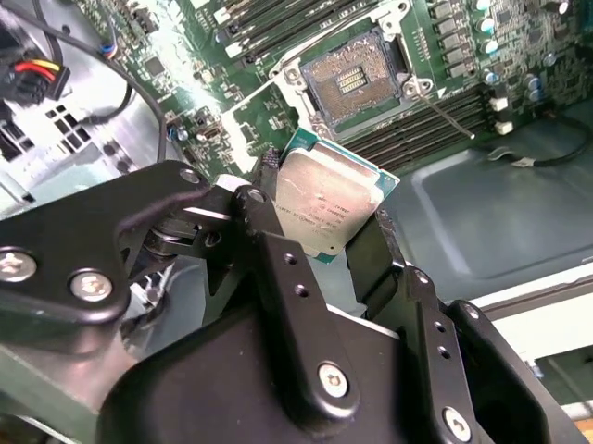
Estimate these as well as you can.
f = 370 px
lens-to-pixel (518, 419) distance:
9 centimeters
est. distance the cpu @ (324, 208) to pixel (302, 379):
10 centimeters
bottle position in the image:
not in view
